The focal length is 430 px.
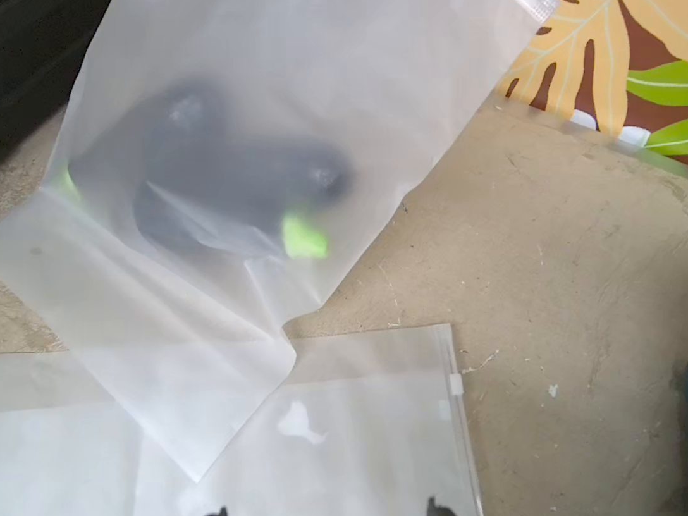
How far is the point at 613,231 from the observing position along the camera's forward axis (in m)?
0.345

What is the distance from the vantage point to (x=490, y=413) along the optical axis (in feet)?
0.865

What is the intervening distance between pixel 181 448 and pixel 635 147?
0.453 meters

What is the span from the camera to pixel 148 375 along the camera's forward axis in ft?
0.859

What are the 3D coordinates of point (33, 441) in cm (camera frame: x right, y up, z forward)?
(-18.6, -10.2, 23.8)

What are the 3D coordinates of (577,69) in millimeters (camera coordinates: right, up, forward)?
(208, 156, 408)

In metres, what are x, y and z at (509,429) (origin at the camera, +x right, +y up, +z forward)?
(0.101, -0.099, 0.260)

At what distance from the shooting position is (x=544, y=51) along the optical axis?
411 mm

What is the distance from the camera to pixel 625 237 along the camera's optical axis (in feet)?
1.121

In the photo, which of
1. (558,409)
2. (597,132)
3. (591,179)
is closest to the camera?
(558,409)

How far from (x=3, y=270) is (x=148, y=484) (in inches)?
7.40

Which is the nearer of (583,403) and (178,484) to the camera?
(178,484)

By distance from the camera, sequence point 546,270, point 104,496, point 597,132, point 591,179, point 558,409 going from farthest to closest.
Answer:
point 597,132, point 591,179, point 546,270, point 558,409, point 104,496

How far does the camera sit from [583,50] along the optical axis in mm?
395

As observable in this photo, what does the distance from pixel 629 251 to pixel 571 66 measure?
172mm

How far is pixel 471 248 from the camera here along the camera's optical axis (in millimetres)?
328

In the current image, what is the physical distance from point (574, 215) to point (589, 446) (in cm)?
16.9

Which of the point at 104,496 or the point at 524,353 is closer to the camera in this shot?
the point at 104,496

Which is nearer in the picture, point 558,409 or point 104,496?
point 104,496

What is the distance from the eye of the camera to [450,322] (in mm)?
295

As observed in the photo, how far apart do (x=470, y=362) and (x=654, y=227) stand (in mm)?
192

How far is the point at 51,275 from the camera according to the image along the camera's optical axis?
0.297m

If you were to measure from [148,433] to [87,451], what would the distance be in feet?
0.118
